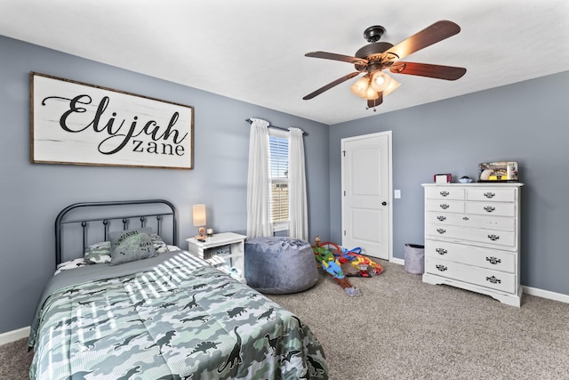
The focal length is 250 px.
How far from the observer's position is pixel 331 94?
135 inches

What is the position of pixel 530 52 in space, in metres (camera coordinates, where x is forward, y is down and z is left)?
(2.39, -1.29, -2.32)

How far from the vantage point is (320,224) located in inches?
195

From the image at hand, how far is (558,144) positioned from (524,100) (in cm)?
64

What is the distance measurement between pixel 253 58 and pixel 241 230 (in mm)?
2273

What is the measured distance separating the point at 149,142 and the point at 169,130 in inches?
10.7

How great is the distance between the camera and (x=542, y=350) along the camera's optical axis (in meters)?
2.03

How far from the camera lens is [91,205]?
2457 millimetres

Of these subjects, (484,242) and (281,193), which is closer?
(484,242)

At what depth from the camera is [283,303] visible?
2.85 meters

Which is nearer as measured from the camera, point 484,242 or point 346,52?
point 346,52

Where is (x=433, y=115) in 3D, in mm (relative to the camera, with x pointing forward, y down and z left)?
(3783, -1117, -2227)

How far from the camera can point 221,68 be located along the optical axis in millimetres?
2689

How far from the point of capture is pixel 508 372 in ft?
5.90

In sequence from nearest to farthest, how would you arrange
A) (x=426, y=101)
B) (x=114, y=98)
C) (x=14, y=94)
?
(x=14, y=94), (x=114, y=98), (x=426, y=101)

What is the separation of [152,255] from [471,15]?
10.8 ft

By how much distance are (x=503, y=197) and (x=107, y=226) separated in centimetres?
427

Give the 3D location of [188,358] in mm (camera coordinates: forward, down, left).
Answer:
(1076, 715, 410)

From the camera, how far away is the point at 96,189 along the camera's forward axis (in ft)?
8.29

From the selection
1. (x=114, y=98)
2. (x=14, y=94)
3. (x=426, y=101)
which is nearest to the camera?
(x=14, y=94)

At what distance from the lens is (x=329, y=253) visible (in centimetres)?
385

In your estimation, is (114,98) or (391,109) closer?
(114,98)

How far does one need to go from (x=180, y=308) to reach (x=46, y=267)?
68.7 inches
